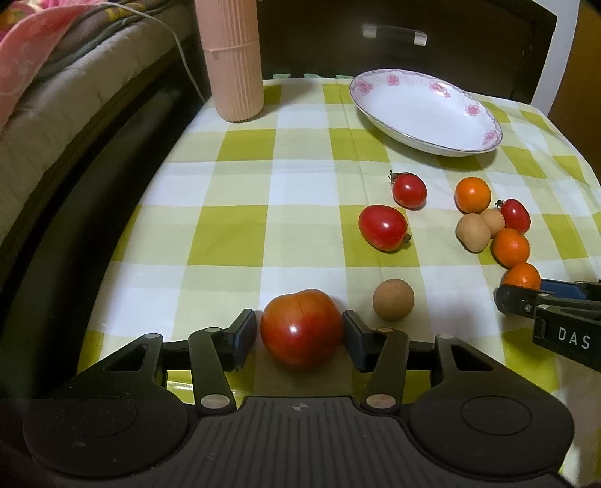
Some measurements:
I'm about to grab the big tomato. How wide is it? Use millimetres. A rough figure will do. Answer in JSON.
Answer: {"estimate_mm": 41}
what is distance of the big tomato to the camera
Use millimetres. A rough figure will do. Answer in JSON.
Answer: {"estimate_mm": 125}
